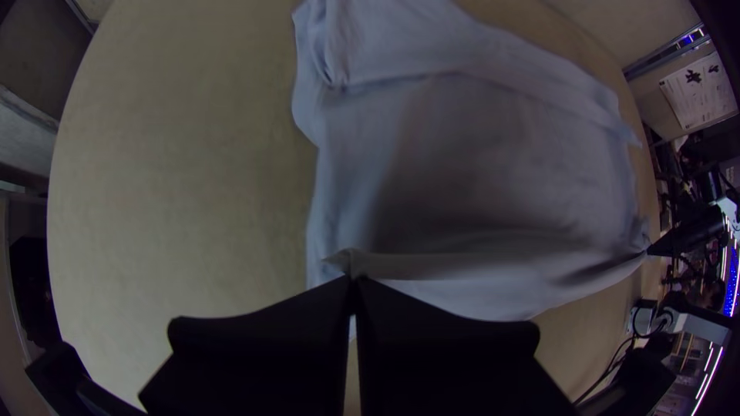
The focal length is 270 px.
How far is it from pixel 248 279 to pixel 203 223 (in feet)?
0.179

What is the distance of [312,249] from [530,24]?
1.634ft

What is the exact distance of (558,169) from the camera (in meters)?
0.232

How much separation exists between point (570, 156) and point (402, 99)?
0.225 m

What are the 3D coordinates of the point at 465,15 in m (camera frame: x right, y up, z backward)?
(0.140, 0.246, -0.244)

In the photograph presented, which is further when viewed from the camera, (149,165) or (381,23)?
(381,23)

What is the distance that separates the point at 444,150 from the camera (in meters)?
0.210

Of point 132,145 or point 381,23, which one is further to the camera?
point 381,23

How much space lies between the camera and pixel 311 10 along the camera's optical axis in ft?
0.661

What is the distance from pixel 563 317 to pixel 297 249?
0.314 metres

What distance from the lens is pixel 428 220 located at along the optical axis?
201 millimetres

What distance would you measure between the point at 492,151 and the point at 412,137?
0.276 ft

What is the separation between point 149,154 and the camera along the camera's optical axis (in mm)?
175

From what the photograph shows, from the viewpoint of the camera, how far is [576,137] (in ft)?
0.805

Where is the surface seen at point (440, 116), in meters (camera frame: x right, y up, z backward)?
(0.076, 0.082, -0.212)

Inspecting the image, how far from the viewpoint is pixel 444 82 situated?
21.7 cm

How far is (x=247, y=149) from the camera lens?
0.190m

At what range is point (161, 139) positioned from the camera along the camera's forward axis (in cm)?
17.8

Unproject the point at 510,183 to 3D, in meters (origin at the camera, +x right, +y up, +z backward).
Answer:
(0.147, 0.026, -0.218)

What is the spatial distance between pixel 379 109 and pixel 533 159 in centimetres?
17.0
